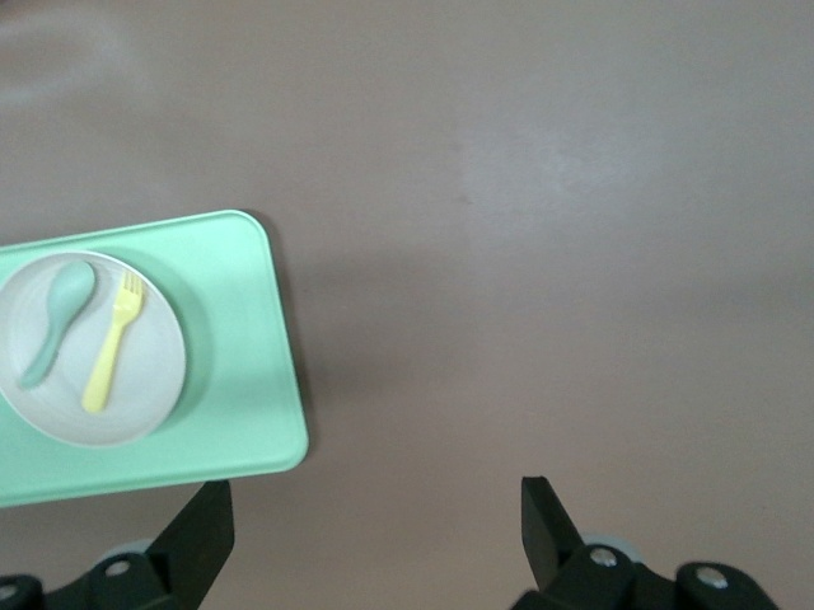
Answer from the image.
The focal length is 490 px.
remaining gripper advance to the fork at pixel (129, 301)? That'd be 32.3cm.
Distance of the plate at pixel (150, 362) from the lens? About 49.5cm from the camera.
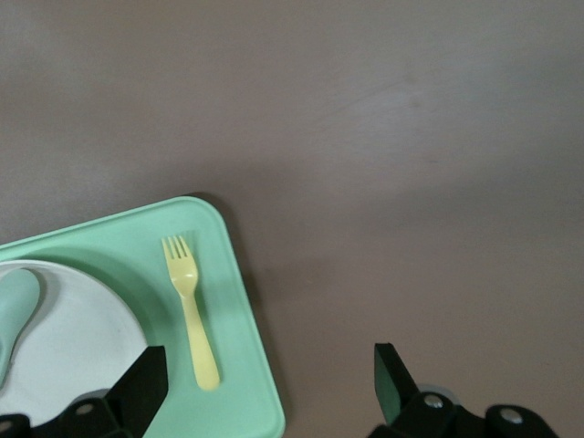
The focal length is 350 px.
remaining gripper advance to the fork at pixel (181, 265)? That'd be 16.1cm.
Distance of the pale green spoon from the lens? About 30.5cm from the camera.
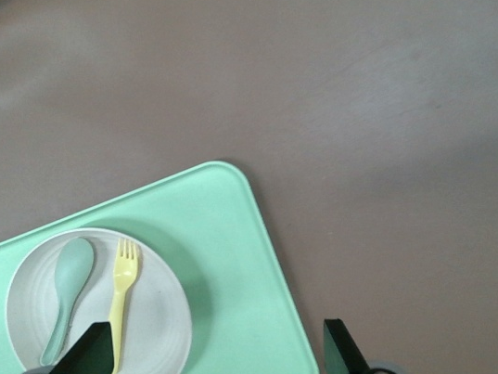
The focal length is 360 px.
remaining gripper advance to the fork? That'd be 20.4cm.
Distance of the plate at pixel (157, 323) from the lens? About 38.0cm from the camera.
